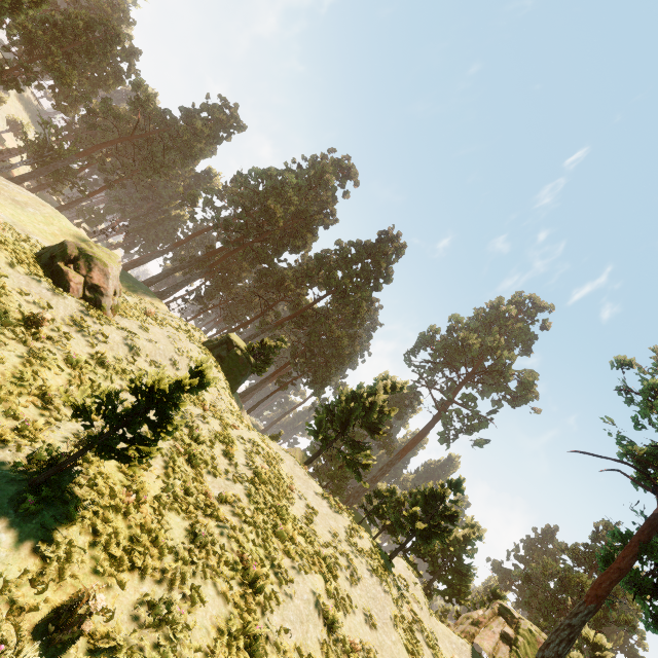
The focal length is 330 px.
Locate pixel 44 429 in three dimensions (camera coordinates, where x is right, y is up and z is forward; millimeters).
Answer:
(-6757, -2383, 7820)

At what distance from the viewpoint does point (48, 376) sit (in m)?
9.73

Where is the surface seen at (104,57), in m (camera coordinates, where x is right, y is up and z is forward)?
(-28.78, 34.84, 42.16)

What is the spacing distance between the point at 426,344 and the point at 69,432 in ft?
189

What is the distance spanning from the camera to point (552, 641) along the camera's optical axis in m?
10.8

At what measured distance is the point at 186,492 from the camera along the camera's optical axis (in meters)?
9.71

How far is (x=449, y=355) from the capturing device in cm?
5925

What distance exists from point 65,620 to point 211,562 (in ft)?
11.3

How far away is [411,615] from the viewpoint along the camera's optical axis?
1495 cm

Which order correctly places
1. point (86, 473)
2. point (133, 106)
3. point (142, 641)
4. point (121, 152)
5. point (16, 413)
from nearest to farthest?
point (142, 641) → point (86, 473) → point (16, 413) → point (133, 106) → point (121, 152)

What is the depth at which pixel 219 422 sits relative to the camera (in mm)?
15336

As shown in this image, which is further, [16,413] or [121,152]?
[121,152]

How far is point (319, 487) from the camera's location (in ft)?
59.0

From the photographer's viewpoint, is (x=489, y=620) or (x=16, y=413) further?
(x=489, y=620)

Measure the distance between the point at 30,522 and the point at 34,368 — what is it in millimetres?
5772

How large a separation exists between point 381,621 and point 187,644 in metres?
9.31

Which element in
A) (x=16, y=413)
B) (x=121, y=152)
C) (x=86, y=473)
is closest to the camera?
(x=86, y=473)

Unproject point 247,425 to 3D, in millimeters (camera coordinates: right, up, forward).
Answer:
(-4747, -5584, 19109)

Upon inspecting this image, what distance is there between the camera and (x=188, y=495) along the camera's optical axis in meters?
9.70

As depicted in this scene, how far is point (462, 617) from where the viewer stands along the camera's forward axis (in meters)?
22.1

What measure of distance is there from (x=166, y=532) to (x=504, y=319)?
217 feet

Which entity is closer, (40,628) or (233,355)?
(40,628)

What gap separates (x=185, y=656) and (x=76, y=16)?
59.6 meters
